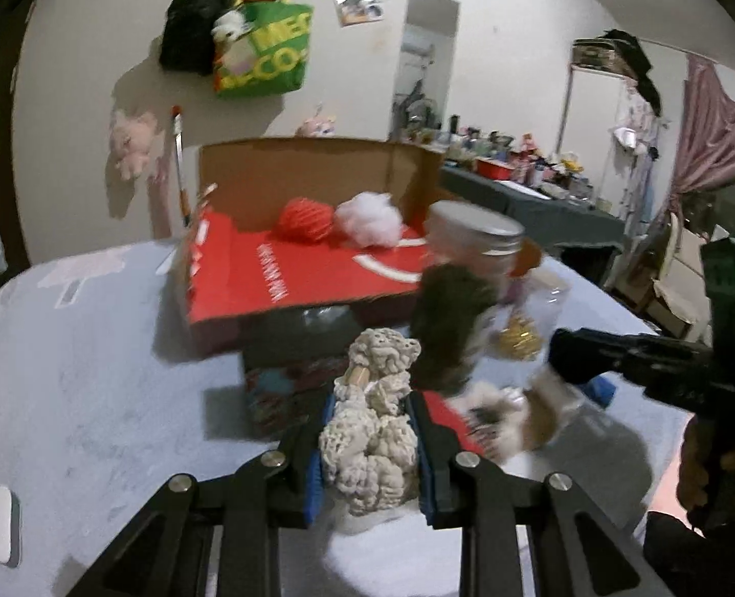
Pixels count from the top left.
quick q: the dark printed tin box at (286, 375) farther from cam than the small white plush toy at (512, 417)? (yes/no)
no

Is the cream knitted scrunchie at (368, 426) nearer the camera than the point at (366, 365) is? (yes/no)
yes

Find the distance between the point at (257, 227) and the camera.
It's about 43.4 centimetres away.

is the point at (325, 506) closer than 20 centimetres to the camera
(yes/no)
yes

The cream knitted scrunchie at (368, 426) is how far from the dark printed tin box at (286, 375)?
They're about 6.7 centimetres apart.

